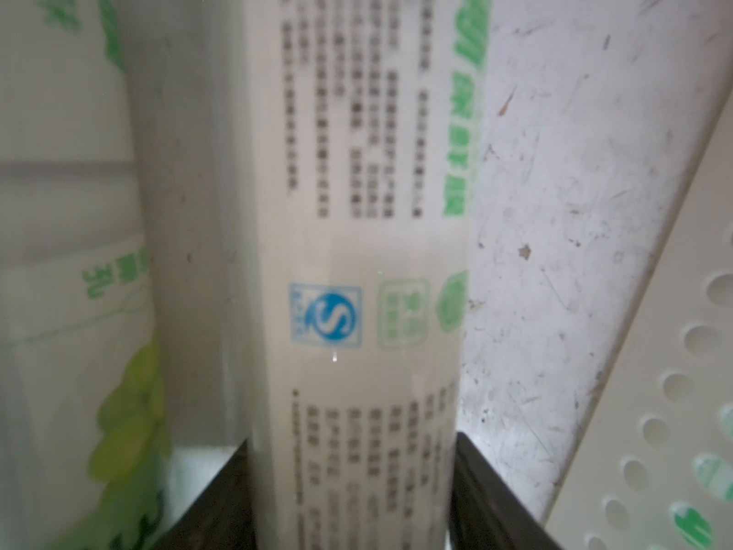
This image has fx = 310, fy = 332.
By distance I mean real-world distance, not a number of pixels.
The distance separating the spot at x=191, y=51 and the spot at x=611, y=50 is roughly eleven centimetres.
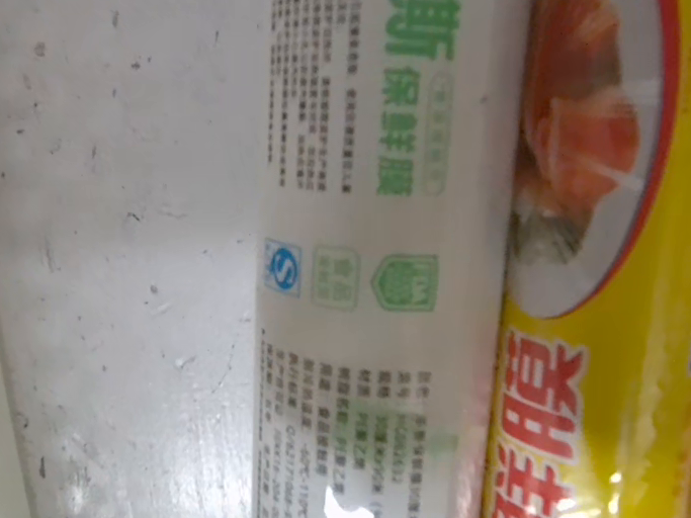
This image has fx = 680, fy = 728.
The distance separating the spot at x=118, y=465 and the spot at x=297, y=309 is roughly eight centimetres.
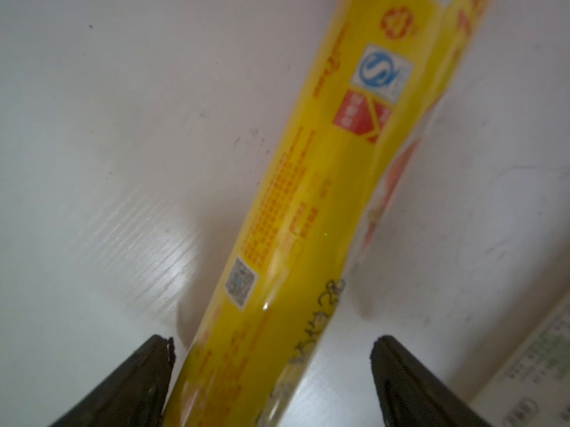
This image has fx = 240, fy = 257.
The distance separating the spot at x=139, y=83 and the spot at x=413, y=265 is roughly thirteen centimetres.
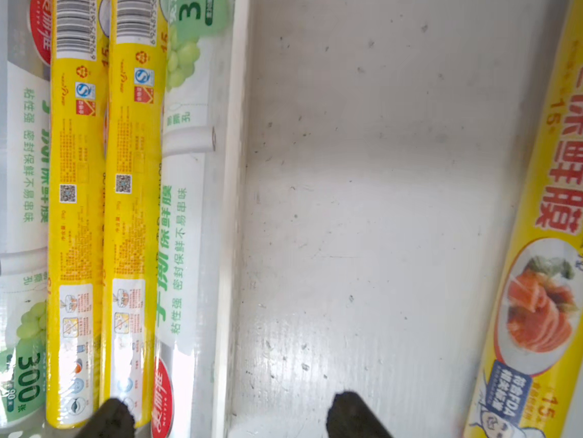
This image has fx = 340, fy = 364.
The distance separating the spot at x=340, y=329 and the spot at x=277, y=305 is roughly four centimetres.
